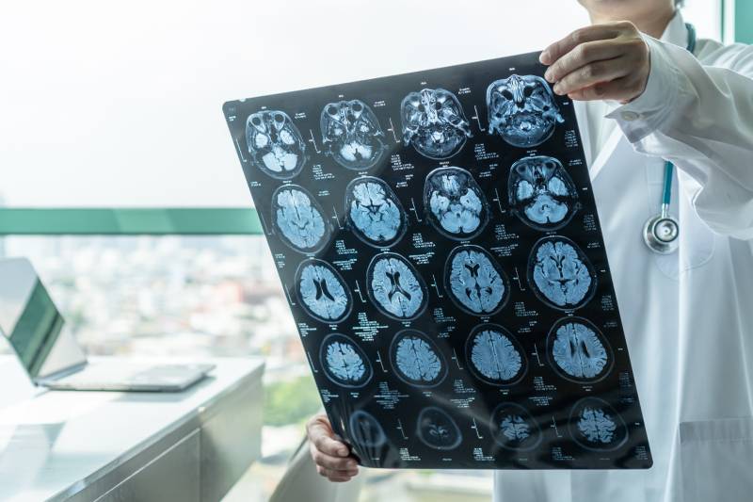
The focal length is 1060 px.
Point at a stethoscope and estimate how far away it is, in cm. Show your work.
Location: (664, 220)
Endpoints: (658, 252), (692, 24)
Span in pixels = √((692 − 658)² + (252 − 24)²) = 231 px
Physical span ≈ 26.4 cm
Depth = focal length × physical span / span in pixels = 1060 × 26.4 / 231 = 121.1 cm
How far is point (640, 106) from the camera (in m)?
1.00
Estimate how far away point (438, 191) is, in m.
1.05
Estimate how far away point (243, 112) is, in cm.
108.3
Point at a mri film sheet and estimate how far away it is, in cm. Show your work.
Location: (445, 268)
Endpoints: (328, 88), (573, 468)
Span in pixels = √((573 − 328)² + (468 − 88)²) = 452 px
Physical span ≈ 46.1 cm
Depth = focal length × physical span / span in pixels = 1060 × 46.1 / 452 = 108.1 cm
